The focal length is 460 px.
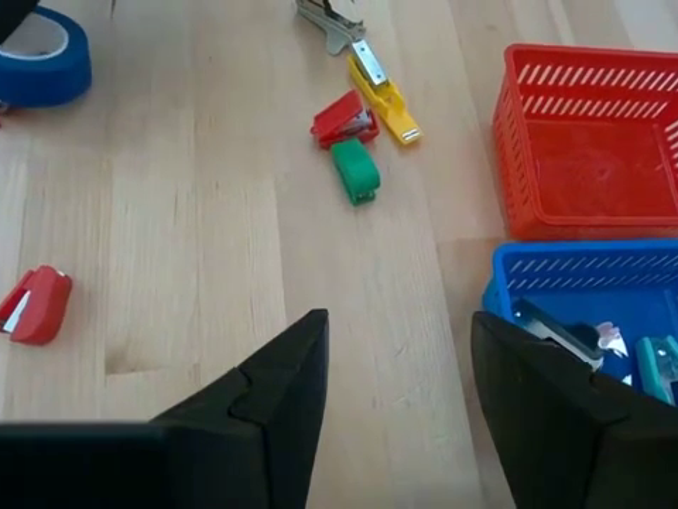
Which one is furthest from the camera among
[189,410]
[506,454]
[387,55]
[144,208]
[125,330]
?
[387,55]

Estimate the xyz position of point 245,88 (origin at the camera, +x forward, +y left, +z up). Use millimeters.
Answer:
(301, 61, 109)

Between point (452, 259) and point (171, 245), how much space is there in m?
0.16

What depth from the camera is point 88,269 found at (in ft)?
0.84

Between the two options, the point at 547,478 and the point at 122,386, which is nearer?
the point at 547,478

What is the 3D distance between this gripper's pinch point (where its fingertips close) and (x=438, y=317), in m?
0.16

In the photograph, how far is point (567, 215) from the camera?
290 mm

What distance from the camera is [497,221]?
0.937 ft

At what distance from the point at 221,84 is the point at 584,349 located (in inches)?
10.52

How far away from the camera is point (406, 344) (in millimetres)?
257

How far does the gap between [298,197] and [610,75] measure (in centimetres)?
21.2

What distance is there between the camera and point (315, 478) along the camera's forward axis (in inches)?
9.10

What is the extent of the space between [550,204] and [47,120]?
0.32m

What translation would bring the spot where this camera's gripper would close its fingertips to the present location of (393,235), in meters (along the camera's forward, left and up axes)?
(0.168, -0.018, 0.030)

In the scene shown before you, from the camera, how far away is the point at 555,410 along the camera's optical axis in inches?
2.66

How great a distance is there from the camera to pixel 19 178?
0.883ft

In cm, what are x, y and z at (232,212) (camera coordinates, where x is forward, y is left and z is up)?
(27.3, 6.2, 2.5)

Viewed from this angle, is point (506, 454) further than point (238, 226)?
No

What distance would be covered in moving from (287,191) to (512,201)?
0.14 metres

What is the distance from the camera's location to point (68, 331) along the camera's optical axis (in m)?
0.24

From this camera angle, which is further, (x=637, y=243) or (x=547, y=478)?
(x=637, y=243)

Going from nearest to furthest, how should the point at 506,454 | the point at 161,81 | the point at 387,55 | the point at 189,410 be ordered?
1. the point at 189,410
2. the point at 506,454
3. the point at 161,81
4. the point at 387,55

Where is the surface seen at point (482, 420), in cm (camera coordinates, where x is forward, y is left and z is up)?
(24.6, -7.9, -9.1)

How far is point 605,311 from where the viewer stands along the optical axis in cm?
26.9

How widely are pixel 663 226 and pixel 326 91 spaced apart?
216 millimetres

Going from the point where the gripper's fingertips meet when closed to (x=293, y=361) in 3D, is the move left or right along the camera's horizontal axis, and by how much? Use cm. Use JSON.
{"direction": "left", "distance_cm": 2.3}

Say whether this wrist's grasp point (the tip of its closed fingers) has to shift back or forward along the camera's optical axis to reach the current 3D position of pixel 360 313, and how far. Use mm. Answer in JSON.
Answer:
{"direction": "forward", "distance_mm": 151}
